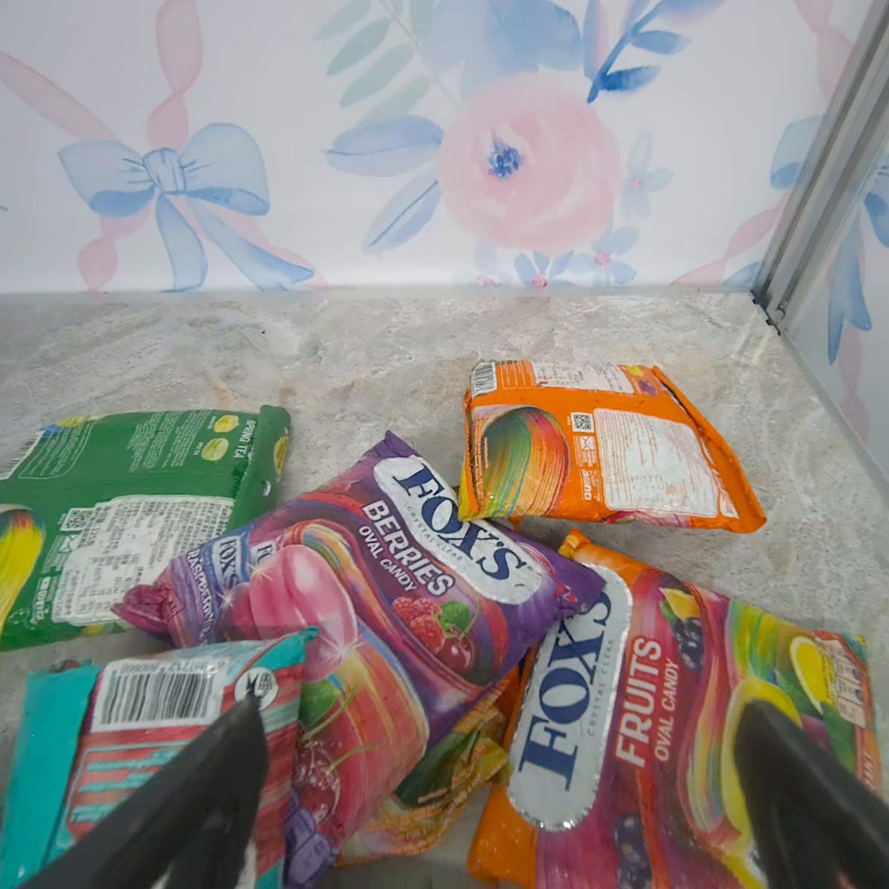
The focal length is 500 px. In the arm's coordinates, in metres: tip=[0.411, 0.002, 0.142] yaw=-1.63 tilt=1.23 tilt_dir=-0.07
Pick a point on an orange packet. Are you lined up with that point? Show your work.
Orange packet: pixel (593, 442)
Where the gripper would land, going straight down: (486, 831)
Offset right in the image ≈ 0.053 m
Offset up in the image ≈ 0.152 m
Image right, in the arm's axes = (cos(yaw), sin(yaw)) = (cos(-1.63), sin(-1.63)) = (-0.059, -0.998)
Image up, in the arm's axes = (-sin(yaw), cos(yaw)) = (0.998, -0.059)
Move = offset right * image right + offset up * image up = 0.053 * (-0.059, -0.998) + 0.152 * (0.998, -0.059) = (0.149, -0.062) m
Target = tip + move = (0.411, 0.002) + (0.149, -0.062) = (0.560, -0.060) m
Length of the move = sqrt(0.149^2 + (-0.062)^2) = 0.161 m
Lined up (within 0.02 m)? 0.161 >= 0.02, so no
